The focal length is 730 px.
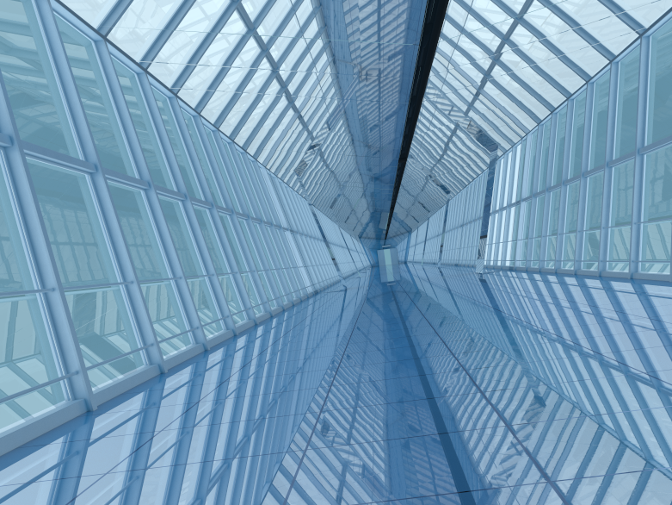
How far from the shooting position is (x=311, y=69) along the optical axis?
37.5ft

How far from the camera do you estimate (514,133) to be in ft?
79.4

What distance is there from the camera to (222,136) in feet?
63.6

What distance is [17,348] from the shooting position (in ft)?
105

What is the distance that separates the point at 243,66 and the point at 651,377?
333 inches

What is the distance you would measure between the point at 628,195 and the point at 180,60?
22769 millimetres

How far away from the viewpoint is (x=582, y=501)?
2.83m

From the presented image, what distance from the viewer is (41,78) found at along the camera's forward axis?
114 feet

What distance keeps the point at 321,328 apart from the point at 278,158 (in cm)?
1272

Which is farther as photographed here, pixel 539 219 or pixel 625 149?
pixel 539 219

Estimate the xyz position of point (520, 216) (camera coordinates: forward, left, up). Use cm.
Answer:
(2592, -635, 123)

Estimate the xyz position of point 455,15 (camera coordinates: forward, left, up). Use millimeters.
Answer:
(8548, -1477, 2805)

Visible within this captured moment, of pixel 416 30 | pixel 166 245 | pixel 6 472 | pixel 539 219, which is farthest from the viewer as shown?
pixel 539 219

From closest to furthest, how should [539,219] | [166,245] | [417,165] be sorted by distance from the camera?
[166,245] → [417,165] → [539,219]

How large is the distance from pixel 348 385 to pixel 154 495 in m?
2.48

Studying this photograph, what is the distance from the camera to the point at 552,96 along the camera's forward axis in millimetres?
18549

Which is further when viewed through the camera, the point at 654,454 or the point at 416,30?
the point at 416,30

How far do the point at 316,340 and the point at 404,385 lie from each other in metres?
4.19

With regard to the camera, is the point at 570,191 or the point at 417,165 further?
the point at 570,191

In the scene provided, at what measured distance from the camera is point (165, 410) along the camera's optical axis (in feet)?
19.3

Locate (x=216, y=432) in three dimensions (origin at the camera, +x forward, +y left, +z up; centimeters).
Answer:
(485, 71, -101)

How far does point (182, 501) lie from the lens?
3.47 meters

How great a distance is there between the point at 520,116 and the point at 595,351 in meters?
15.4
